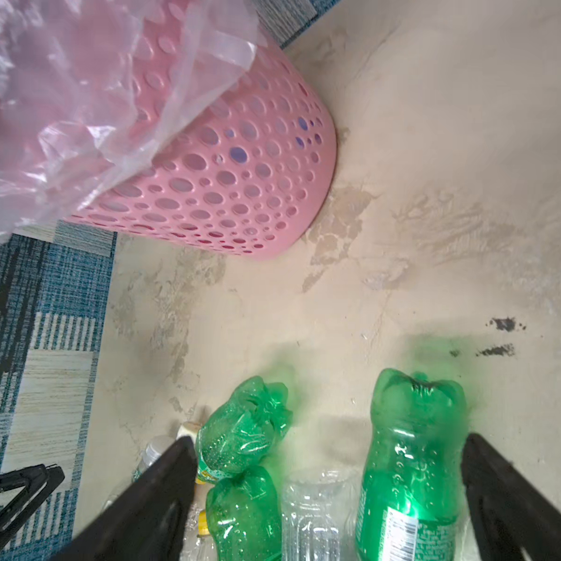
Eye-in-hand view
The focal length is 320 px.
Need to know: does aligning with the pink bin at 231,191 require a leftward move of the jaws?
yep
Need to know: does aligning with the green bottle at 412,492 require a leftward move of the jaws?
nope
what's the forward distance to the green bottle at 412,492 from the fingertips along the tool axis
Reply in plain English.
Only counting the approach direction, the green bottle at 412,492 is forward of the fingertip plane by 4.7 centimeters.
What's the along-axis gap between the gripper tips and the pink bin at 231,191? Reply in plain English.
To be level with the pink bin at 231,191, the gripper must still advance 19.9 centimeters.
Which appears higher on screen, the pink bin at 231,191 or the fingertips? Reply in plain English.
The pink bin at 231,191 is higher in the image.
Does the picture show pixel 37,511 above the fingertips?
Nope.
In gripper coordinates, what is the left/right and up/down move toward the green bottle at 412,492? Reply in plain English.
The alignment correction needed for the green bottle at 412,492 in the gripper's frame is 5.0 centimeters right and 9.6 centimeters down.
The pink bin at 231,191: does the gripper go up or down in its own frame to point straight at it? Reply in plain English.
In the end effector's frame, pointing straight at the pink bin at 231,191 requires the gripper to move up.
